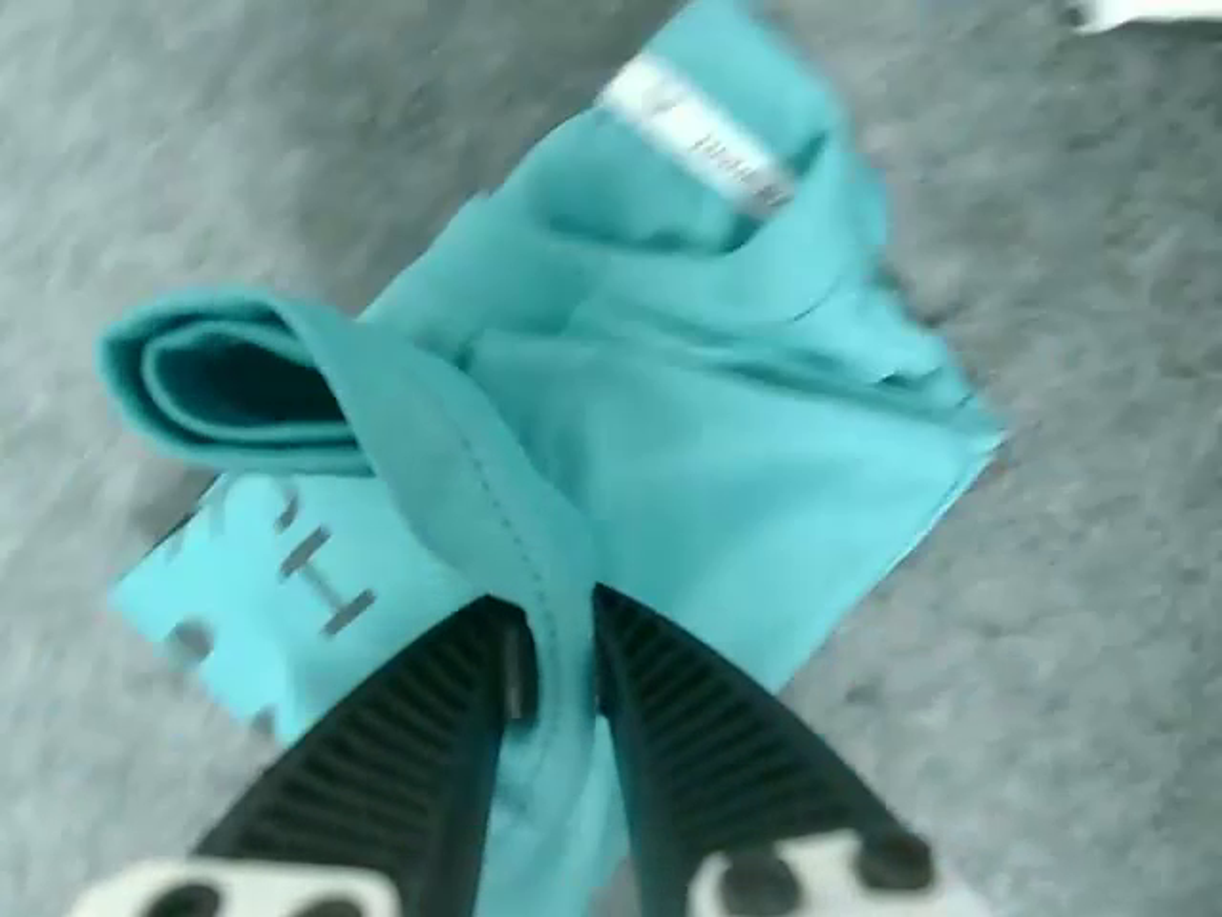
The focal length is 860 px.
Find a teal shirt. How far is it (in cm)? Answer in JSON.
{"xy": [631, 383], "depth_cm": 16.7}
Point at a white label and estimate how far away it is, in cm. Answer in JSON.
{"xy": [652, 96], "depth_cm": 16.0}
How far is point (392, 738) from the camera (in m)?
0.096
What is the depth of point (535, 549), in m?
0.125
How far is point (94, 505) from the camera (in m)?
0.209
